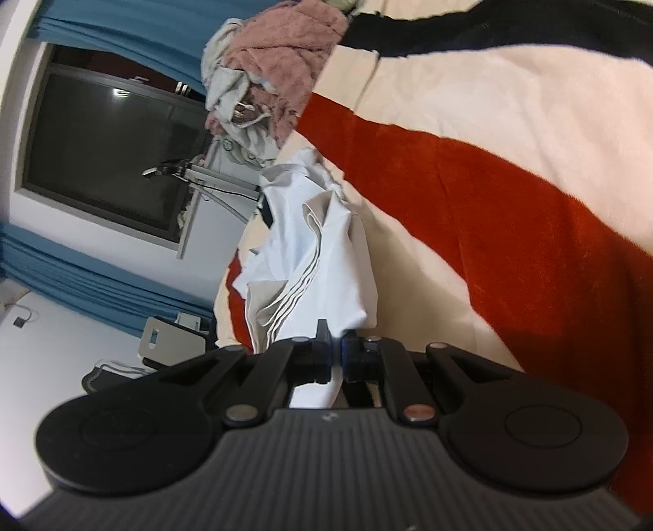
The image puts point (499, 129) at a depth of 18.5 centimetres.
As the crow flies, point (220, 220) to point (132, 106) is 95.7 centimetres.
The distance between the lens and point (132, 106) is 140.8 centimetres.
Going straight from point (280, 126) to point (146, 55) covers 94.7 centimetres.
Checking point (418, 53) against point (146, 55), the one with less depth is point (418, 53).
